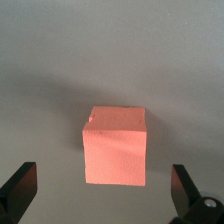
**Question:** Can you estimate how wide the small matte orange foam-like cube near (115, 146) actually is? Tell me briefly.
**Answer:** Just about 0.058 m.

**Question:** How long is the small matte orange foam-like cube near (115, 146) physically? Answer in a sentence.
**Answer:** I'd guess 0.082 m.

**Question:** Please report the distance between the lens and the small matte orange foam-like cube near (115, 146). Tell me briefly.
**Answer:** About 0.212 m.

